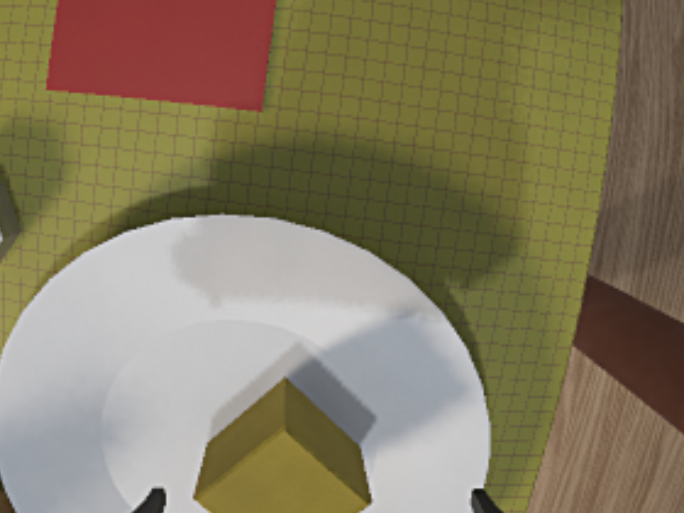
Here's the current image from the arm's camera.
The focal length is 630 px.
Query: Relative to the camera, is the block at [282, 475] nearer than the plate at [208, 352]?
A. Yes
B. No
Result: A. Yes
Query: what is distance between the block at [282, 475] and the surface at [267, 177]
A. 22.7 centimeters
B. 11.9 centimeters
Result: B. 11.9 centimeters
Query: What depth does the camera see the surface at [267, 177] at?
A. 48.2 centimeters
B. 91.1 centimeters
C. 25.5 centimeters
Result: C. 25.5 centimeters
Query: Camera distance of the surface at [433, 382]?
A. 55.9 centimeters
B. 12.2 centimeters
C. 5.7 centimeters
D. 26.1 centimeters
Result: D. 26.1 centimeters
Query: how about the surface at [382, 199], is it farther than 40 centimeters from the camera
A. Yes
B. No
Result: B. No
